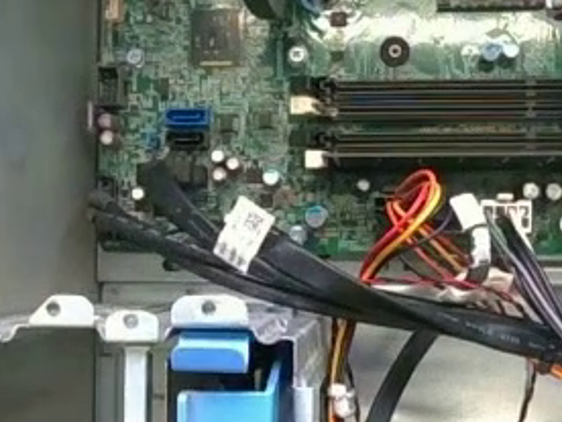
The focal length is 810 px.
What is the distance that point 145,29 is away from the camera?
0.334m

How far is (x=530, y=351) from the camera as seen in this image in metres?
0.263

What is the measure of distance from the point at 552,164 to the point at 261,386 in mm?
169

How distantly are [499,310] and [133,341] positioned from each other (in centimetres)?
13.7

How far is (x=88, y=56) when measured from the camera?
12.75 inches

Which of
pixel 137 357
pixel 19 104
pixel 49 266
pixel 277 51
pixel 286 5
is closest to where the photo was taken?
pixel 137 357

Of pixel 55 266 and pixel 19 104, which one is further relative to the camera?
pixel 55 266

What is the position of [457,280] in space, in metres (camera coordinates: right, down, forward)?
(0.057, 0.022, 0.259)

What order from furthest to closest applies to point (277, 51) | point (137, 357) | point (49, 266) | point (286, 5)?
point (277, 51) > point (286, 5) > point (49, 266) > point (137, 357)

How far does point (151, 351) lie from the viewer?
0.618 ft

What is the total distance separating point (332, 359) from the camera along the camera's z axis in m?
0.265

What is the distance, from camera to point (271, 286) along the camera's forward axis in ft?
0.840

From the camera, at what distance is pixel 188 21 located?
332 millimetres

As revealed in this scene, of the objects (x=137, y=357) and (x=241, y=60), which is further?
(x=241, y=60)

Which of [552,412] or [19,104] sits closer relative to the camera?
[19,104]

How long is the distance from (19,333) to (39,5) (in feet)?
0.419

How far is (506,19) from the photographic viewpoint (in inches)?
12.47

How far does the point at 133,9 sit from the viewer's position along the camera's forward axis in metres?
0.335

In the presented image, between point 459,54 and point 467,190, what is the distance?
0.181 ft

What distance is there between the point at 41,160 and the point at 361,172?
119 millimetres

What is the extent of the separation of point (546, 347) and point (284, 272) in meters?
0.091

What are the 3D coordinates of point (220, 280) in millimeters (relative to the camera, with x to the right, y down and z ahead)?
(-19, 22, 261)

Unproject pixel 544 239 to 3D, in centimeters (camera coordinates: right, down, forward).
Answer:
(10.2, 1.1, 30.7)
